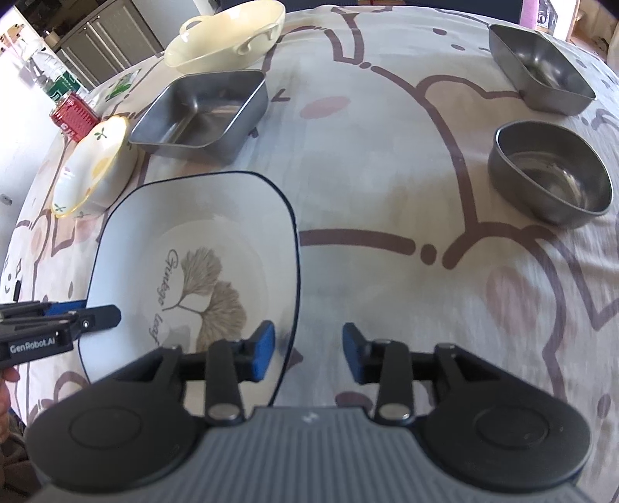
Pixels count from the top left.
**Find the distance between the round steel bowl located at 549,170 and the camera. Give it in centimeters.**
About 19.2 cm

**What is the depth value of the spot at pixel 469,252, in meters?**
About 0.191 m

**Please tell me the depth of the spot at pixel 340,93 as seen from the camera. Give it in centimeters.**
About 26.9 cm

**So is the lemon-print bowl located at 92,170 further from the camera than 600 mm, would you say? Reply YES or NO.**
NO

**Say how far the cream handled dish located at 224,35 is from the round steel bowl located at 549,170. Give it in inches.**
About 19.7 in

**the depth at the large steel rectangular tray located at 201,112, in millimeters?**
About 303 mm

